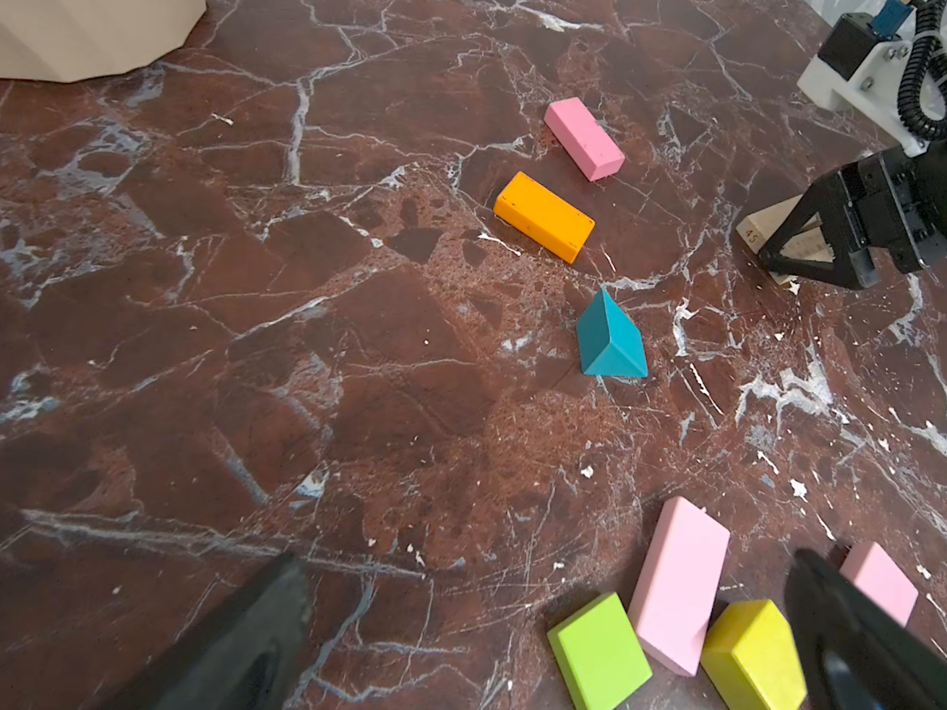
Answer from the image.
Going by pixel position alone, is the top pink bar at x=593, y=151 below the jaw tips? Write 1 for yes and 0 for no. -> 0
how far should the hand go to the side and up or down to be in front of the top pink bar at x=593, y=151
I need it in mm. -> 38 right and 21 up
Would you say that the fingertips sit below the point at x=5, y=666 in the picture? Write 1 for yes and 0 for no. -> 0
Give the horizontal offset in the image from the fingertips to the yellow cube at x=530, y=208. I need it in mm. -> 5 left
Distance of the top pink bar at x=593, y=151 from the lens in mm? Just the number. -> 342
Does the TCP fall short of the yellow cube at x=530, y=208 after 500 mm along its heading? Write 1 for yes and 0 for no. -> 0
